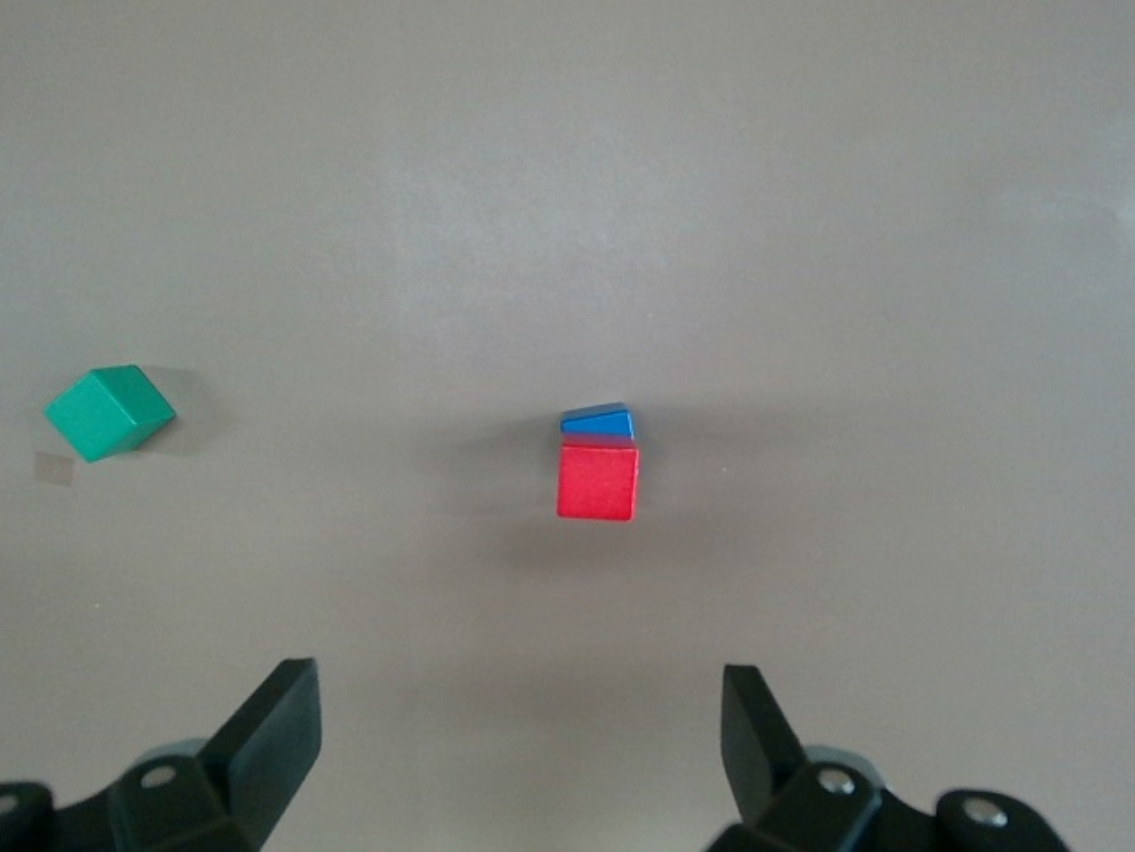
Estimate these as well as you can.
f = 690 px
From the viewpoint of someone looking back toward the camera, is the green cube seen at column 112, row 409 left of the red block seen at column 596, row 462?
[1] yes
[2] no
2
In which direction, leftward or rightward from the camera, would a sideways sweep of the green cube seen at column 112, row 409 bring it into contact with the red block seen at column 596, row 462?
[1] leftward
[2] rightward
2
